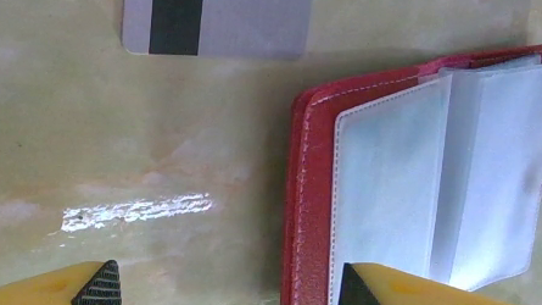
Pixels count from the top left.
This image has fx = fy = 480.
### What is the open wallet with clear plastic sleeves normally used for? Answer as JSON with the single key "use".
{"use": "holding cards"}

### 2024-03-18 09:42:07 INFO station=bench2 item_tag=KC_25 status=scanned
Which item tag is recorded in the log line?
The recorded item tag is KC_25.

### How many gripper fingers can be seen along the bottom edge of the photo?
Two gripper fingers

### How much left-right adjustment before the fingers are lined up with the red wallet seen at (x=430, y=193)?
70 mm to the right

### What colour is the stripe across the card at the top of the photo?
The stripe on the card is black.

